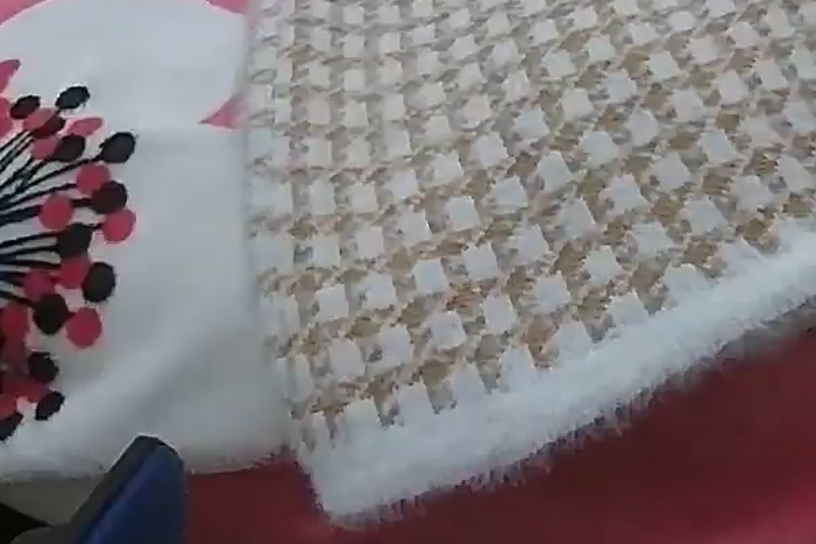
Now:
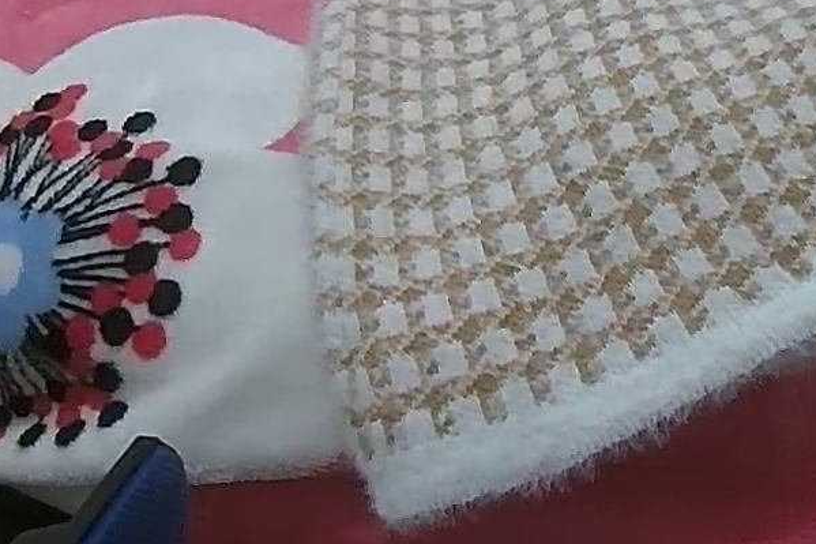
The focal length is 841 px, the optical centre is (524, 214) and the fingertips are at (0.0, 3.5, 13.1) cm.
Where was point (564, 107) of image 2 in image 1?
[514, 73]
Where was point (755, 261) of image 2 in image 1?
[719, 235]
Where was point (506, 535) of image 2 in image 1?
[458, 528]
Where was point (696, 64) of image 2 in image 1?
[655, 27]
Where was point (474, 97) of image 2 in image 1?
[420, 64]
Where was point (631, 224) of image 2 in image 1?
[586, 197]
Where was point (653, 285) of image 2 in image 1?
[610, 262]
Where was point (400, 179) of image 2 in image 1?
[341, 152]
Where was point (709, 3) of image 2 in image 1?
out of view
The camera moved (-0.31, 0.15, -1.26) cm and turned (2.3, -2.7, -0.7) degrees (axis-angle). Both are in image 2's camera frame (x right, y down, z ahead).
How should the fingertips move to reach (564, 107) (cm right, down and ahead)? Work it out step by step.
In image 1: (514, 73)
Lens distortion: small
Without the rotation = (514, 73) rotated by (-2.3, 2.7, 0.7) degrees = (555, 108)
Disparity in x = 555 − 564 = -9 px, too small to triangulate
Estimated depth ≈ 22.3 cm
Right of the camera = (x − centre x) × depth ÷ focal length = (564 − 524) × 22.3 ÷ 841 = 1.1 cm
Down from the camera = (y − centre y) × depth ÷ focal length = (107 − 214) × 22.3 ÷ 841 = -2.8 cm
Offset = (right, down, depth) − fingertips = (1.1, -2.8, 22.3) − (0.0, 3.5, 13.1) = (1.1, -6.3, 9.2) cm
Between the fingers? no
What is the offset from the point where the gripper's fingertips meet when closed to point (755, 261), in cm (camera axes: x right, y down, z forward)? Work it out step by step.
In image 1: (719, 235)
Lens distortion: too large to triangulate
Estimated depth ≈ 18.9 cm
Right of the camera = (x − centre x) × depth ÷ focal length = (755 − 524) × 18.9 ÷ 841 = 5.2 cm
Down from the camera = (y − centre y) × depth ÷ focal length = (261 − 214) × 18.9 ÷ 841 = 1.1 cm
Offset = (right, down, depth) − fingertips = (5.2, 1.1, 18.9) − (0.0, 3.5, 13.1) = (5.2, -2.4, 5.8) cm
Between the fingers? no
